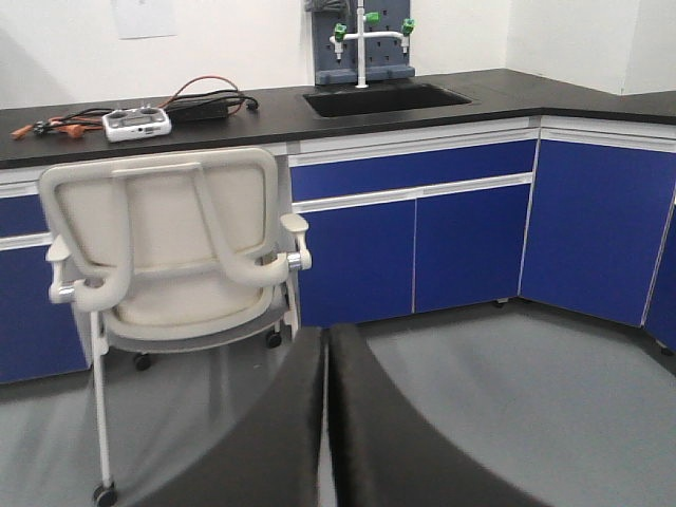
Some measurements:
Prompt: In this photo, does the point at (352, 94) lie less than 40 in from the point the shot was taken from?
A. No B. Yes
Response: A.

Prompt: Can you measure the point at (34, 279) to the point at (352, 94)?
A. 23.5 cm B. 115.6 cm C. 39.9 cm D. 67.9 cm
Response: B.

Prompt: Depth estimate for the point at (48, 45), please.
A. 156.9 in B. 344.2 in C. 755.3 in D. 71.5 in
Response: D.

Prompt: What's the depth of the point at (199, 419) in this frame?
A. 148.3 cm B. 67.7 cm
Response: A.

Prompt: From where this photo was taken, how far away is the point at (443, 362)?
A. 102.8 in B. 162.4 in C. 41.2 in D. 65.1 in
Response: D.

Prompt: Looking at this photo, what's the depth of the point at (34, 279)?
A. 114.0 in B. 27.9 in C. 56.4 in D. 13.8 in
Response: C.

